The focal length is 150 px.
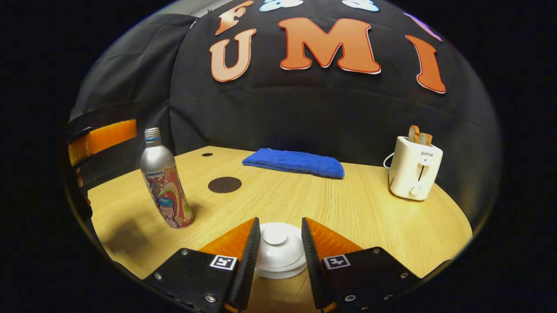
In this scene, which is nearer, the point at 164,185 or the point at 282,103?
the point at 164,185

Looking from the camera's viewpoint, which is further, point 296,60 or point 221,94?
point 221,94

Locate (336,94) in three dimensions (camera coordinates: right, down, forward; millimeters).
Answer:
(207, -254, 461)

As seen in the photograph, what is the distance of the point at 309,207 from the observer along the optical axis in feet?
0.997

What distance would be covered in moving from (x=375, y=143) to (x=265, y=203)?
458mm

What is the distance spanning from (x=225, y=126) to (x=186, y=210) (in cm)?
60.5

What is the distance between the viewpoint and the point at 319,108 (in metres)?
0.513

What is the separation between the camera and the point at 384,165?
19.43 inches

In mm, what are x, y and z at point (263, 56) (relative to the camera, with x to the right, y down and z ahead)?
(-63, -493, 502)

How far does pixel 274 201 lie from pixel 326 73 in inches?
20.10

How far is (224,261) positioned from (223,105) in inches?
30.13

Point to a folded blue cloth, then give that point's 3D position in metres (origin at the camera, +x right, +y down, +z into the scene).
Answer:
(293, 163), at (0.056, 0.027, 0.529)

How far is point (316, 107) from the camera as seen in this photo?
0.516 m

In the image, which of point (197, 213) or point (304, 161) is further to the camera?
point (304, 161)

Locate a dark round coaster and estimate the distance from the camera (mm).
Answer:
(224, 184), 407 mm

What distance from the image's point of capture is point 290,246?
0.402ft

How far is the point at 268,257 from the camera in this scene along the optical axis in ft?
0.368

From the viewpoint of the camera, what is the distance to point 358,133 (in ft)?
1.598

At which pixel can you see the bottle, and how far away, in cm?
[166, 187], 18.0 cm

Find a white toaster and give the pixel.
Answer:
(414, 173)

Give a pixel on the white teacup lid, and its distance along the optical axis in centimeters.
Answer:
(277, 251), 11.7 centimeters

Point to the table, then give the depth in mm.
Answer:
(351, 208), 289 mm

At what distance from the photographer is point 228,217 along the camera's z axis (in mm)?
266
